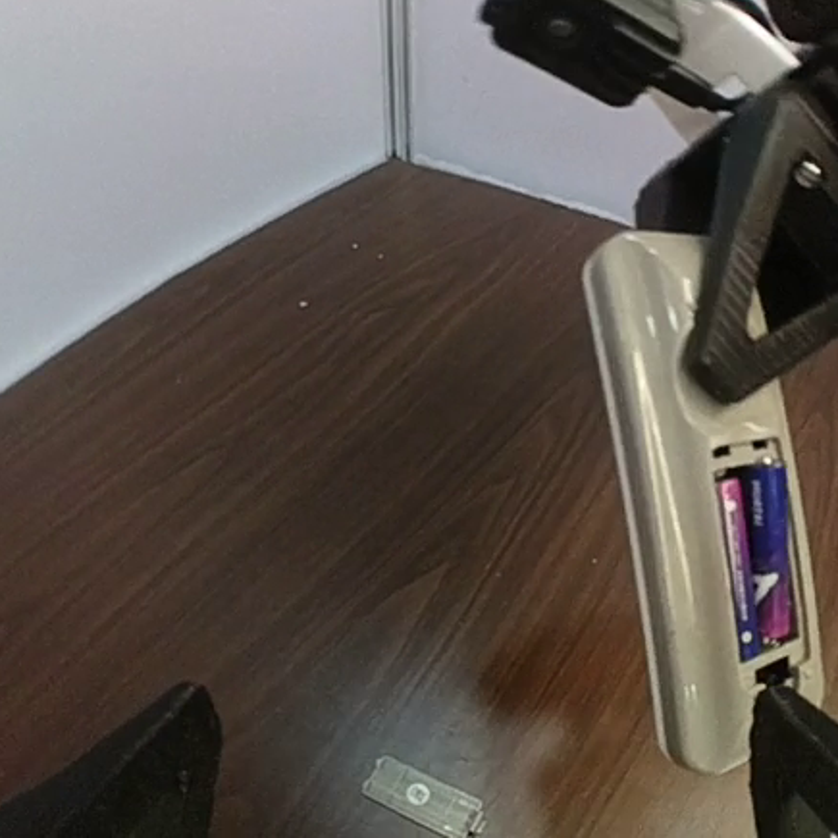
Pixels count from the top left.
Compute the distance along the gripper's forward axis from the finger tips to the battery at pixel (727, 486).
5.4 centimeters ahead.
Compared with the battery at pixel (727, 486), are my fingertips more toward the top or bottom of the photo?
The fingertips are nearer the bottom of the photo than the battery at pixel (727, 486).
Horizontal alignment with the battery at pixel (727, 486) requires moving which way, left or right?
That's right.
